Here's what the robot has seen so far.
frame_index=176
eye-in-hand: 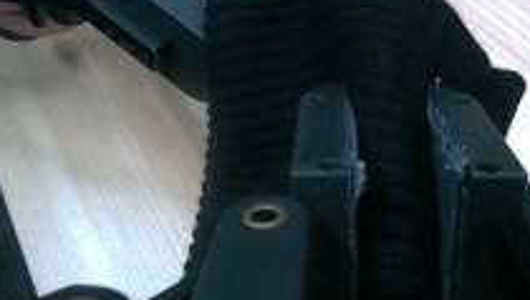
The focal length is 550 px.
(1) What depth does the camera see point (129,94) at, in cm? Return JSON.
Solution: {"answer_cm": 24.8}
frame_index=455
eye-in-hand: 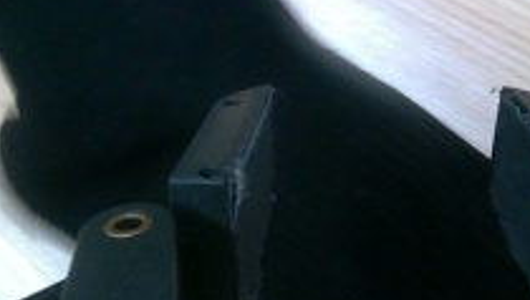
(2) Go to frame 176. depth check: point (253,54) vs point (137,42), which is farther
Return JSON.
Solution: {"answer": "point (137,42)"}
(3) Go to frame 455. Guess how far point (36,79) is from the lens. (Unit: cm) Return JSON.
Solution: {"answer_cm": 17.2}
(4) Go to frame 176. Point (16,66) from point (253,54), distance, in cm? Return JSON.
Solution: {"answer_cm": 20.7}
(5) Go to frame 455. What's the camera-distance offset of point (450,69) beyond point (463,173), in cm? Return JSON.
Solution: {"answer_cm": 2.9}
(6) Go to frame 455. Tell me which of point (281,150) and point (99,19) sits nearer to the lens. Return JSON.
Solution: {"answer": "point (281,150)"}
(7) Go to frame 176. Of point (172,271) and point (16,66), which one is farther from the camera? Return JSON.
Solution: {"answer": "point (16,66)"}
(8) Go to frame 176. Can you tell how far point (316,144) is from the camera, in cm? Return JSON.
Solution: {"answer_cm": 7.9}
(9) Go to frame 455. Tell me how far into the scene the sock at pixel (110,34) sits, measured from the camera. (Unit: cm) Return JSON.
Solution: {"answer_cm": 17.2}
